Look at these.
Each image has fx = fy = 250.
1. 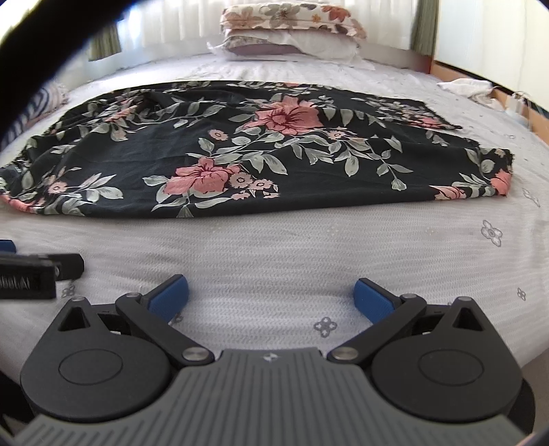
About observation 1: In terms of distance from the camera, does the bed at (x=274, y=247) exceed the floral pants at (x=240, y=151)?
no
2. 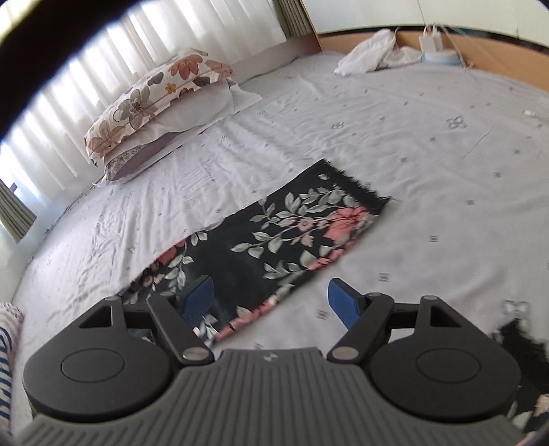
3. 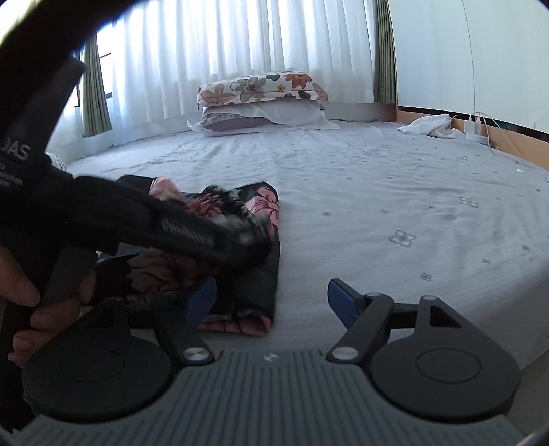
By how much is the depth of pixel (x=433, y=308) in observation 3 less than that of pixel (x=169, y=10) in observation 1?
42.5 inches
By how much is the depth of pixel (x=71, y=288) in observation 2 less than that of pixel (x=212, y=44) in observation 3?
34.7 inches
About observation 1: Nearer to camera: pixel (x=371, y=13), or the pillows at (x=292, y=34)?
the pillows at (x=292, y=34)
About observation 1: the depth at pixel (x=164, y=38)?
50.7 inches
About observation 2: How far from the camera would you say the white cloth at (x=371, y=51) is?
28.4 inches
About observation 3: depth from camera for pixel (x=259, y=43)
57.7 inches
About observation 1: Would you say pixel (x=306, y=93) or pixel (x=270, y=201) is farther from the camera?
pixel (x=306, y=93)
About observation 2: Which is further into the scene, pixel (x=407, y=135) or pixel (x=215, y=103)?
pixel (x=215, y=103)
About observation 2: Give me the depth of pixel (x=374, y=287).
10.7 inches
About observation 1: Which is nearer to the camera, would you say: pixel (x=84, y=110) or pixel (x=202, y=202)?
pixel (x=202, y=202)
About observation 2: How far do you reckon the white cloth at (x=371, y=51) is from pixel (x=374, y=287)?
33.3 inches
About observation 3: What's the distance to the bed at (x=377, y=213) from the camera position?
12.5 inches
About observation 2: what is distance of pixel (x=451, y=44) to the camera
21.0 inches
